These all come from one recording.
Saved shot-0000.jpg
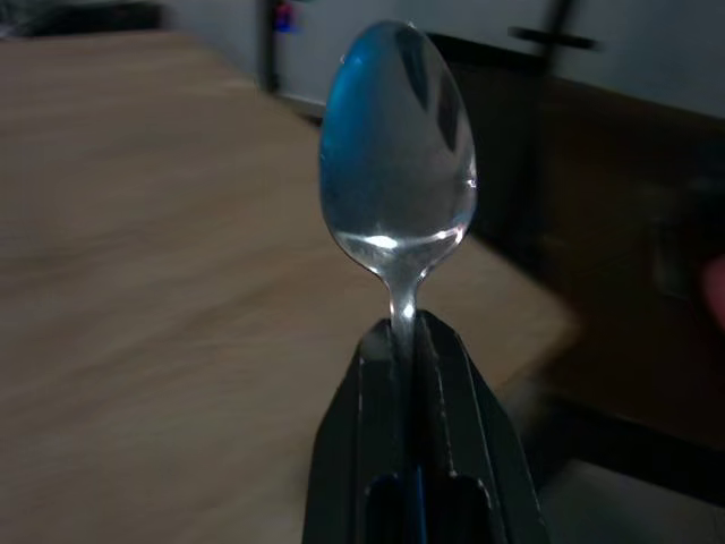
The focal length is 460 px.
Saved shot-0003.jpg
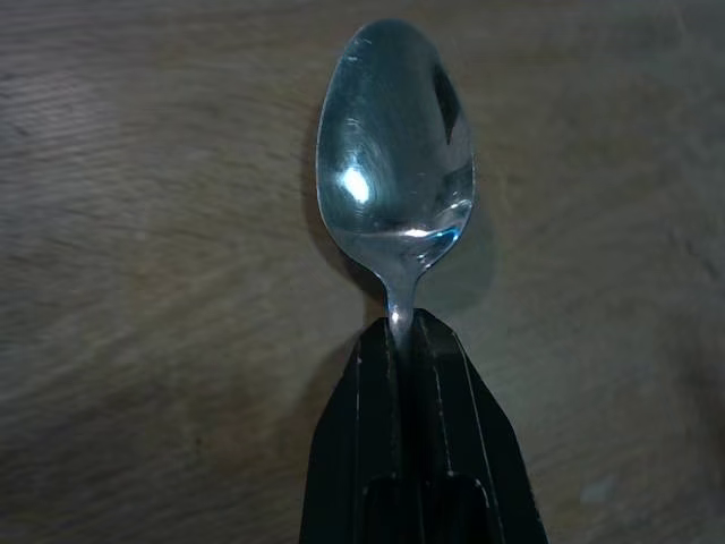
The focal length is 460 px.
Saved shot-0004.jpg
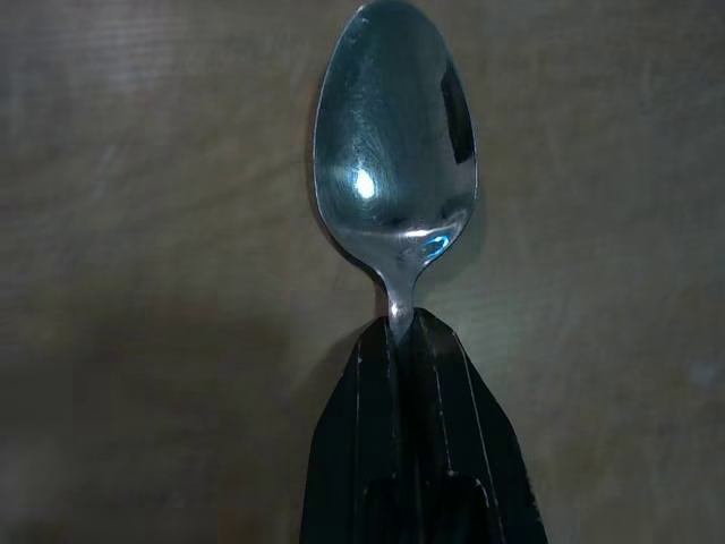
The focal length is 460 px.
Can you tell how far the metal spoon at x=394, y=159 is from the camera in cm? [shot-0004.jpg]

About 10.7 cm

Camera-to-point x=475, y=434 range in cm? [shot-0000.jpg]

About 6.9 cm

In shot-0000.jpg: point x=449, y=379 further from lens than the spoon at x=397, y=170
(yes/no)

No

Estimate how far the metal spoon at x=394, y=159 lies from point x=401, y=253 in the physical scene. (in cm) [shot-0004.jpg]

About 2.2 cm

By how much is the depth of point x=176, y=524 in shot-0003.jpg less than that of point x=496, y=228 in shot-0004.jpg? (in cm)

3.6 cm

